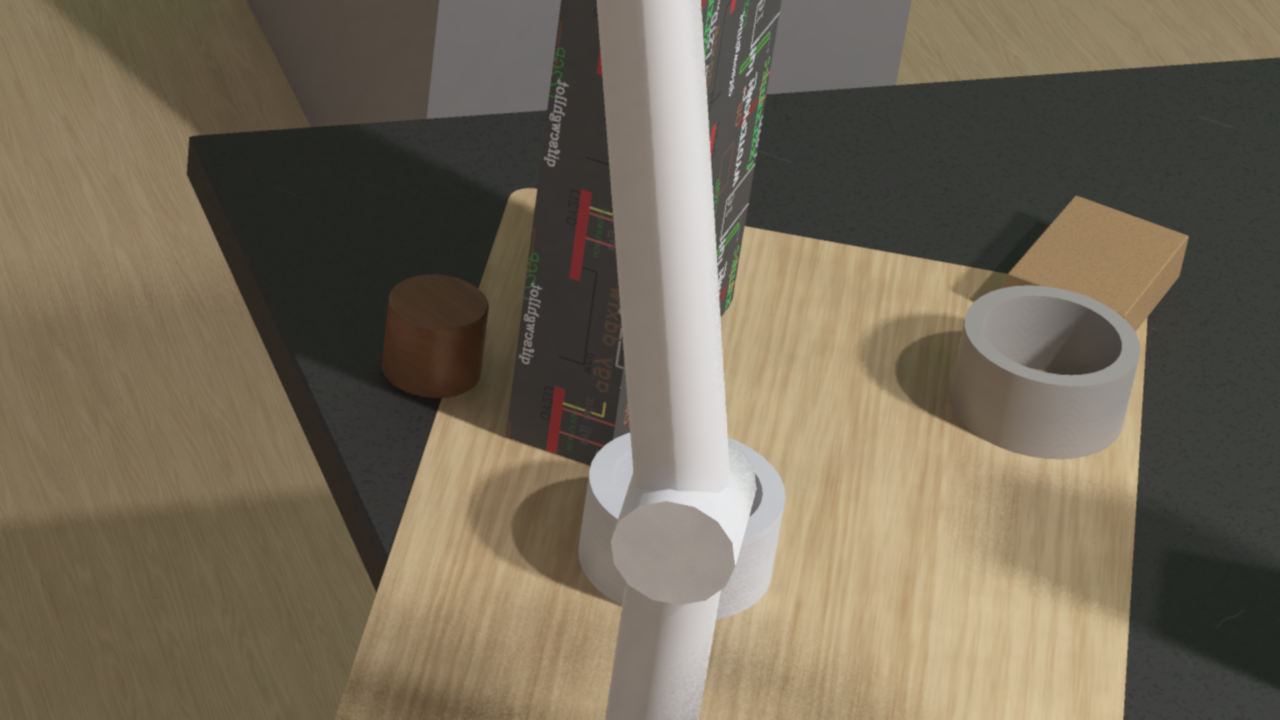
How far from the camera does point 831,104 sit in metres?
2.36

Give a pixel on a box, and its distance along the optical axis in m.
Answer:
(1104, 259), 2.191 m

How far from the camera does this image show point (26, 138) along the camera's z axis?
3.46 metres

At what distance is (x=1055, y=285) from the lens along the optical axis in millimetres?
2162

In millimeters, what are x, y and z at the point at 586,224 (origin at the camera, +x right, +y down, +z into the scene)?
(-27, -68, 1939)

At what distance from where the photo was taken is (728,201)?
207.7cm

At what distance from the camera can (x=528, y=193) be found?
2.23 metres

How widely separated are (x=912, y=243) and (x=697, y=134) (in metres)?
0.69

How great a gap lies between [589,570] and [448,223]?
33.0cm

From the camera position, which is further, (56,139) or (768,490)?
(56,139)

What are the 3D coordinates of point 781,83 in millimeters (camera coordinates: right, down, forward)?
(120, -235, 3286)

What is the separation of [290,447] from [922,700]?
1.31m

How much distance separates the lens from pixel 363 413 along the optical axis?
2.03 m

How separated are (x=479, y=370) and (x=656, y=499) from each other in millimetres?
436

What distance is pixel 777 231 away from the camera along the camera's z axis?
222.9 cm

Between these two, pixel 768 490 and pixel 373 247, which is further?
pixel 373 247

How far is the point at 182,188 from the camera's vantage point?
342.1 cm

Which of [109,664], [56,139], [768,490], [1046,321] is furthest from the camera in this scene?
[56,139]
